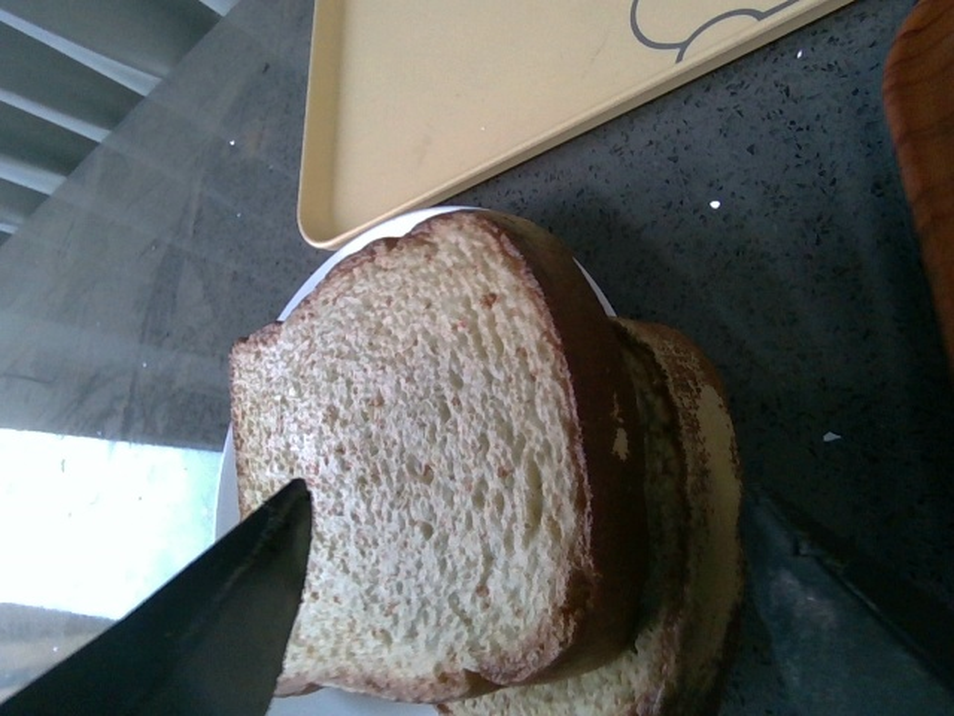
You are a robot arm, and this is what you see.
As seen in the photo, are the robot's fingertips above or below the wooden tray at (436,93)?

below

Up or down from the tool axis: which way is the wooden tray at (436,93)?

up

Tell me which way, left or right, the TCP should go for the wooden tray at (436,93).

left

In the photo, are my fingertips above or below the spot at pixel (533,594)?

above

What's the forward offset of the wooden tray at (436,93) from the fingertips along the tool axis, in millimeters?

224 millimeters

